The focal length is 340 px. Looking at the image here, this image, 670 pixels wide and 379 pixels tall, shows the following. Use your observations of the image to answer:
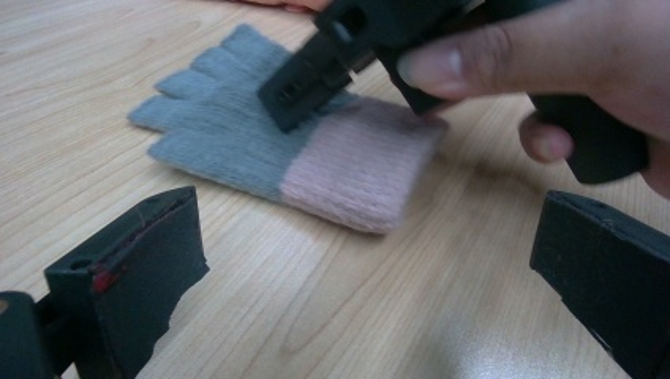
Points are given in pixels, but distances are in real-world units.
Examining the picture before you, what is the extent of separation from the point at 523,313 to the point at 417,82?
92 mm

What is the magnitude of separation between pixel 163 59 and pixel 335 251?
0.194 m

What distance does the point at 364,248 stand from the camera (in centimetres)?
14.1

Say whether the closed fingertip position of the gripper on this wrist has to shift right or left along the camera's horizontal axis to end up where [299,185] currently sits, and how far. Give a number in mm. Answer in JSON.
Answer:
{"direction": "left", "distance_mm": 25}

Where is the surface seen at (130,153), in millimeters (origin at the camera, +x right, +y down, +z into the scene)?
(-104, -18, 173)

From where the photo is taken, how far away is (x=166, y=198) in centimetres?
8.2

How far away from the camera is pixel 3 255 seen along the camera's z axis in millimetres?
132

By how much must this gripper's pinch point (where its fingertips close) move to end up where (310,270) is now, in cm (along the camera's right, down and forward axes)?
(-1.9, 2.4, 2.0)

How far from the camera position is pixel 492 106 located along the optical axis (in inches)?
8.50

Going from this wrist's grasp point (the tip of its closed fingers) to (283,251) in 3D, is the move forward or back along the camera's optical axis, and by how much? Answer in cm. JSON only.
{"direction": "forward", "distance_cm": 2.5}

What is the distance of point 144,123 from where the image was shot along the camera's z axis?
183 millimetres

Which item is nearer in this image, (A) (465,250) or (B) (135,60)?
(A) (465,250)

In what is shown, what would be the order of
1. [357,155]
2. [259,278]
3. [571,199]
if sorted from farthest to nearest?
[357,155] > [259,278] > [571,199]

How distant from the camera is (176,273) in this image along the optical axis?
8.0cm

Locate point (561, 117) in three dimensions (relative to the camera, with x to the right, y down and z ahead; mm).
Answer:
(83, -26, 124)

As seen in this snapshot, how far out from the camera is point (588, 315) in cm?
7.4

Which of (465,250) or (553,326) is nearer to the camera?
(553,326)

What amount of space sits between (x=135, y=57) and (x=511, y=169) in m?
0.253

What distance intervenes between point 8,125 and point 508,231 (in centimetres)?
25.9

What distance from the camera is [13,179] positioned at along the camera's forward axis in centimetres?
15.8

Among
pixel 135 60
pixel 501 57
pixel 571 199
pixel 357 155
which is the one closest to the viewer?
pixel 571 199

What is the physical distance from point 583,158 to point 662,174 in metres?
0.022

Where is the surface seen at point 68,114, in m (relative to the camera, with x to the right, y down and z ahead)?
(-0.151, -0.043, 0.192)

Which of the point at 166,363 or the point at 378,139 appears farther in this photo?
the point at 378,139

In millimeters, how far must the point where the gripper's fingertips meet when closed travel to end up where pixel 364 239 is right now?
34

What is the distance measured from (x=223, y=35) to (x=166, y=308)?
0.245 m

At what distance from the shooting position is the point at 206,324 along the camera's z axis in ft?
0.385
